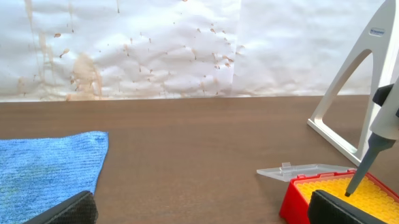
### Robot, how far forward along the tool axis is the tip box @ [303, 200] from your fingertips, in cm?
12.7 centimeters.

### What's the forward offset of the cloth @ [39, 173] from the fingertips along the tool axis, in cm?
17.6 centimeters.

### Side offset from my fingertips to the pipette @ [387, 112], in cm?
Right by 17.1 centimeters.

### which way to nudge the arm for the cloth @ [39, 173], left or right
Left.

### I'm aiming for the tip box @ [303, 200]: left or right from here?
Right.

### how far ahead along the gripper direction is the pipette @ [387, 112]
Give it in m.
0.131 meters.

